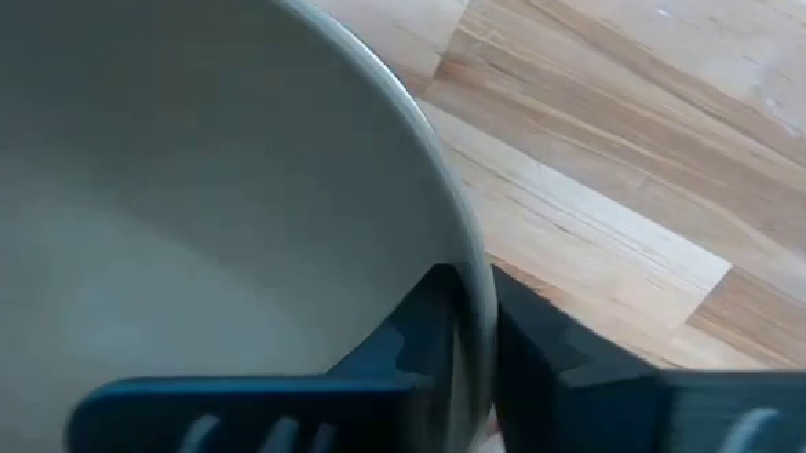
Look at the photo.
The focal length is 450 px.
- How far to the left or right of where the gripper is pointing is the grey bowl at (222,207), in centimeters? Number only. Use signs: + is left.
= 7.1
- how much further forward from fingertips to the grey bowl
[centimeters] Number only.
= 2.8
